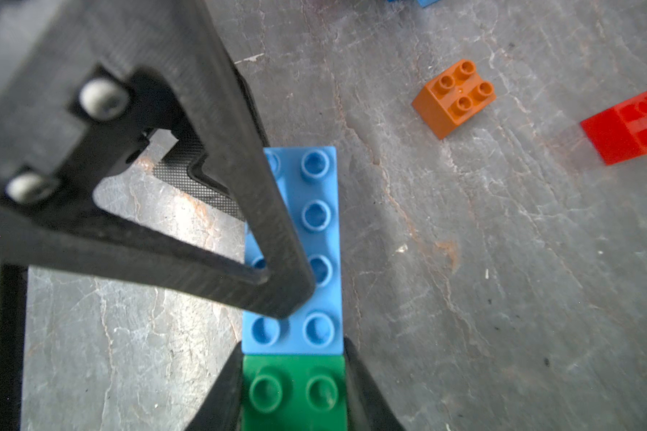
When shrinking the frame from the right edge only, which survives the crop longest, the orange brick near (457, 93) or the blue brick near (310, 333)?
the blue brick

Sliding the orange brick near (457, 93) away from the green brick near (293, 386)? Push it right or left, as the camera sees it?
right

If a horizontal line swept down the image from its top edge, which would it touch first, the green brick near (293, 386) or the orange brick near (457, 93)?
the orange brick

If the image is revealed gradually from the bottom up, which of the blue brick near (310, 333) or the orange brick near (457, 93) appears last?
the orange brick

